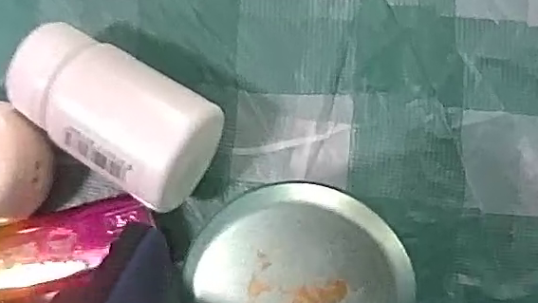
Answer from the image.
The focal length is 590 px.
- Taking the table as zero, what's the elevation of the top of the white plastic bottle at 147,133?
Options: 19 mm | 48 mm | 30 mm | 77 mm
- 30 mm
